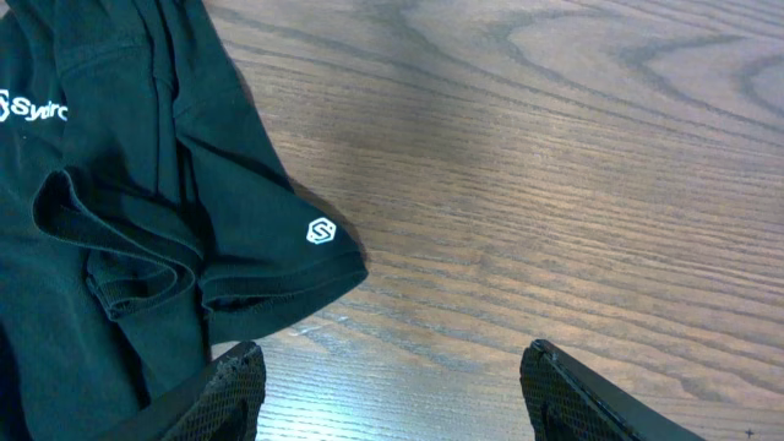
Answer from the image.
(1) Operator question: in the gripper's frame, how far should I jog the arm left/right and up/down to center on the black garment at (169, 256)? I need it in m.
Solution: Move 0.125 m left and 0.043 m down.
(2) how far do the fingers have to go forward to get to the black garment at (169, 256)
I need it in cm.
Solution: Something like 11.8 cm.
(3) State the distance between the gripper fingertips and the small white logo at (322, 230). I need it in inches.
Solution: Close to 6.6 in.
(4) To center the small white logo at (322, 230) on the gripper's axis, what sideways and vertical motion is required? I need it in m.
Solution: You'd move 0.045 m left and 0.045 m down.
